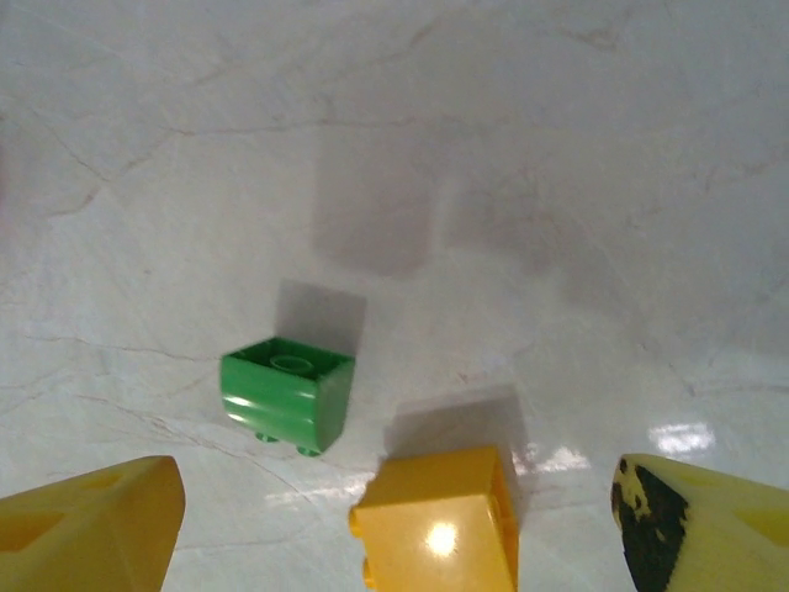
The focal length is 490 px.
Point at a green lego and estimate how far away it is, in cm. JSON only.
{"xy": [286, 389], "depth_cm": 13.6}
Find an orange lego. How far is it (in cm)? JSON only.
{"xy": [434, 521], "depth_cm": 13.1}
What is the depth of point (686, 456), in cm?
13.9
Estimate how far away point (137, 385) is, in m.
0.19
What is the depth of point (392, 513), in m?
0.13
